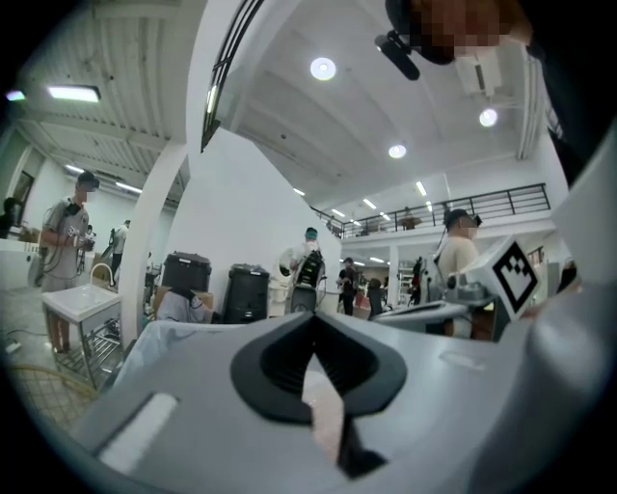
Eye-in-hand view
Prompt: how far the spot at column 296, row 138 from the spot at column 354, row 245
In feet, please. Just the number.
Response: 16.7

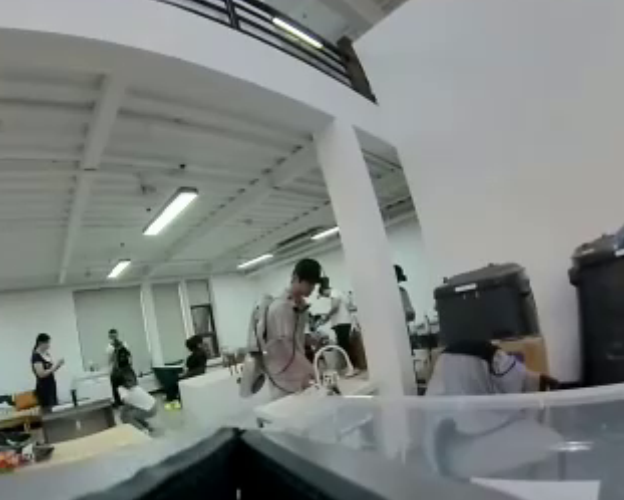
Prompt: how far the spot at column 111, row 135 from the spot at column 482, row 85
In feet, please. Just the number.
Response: 9.6

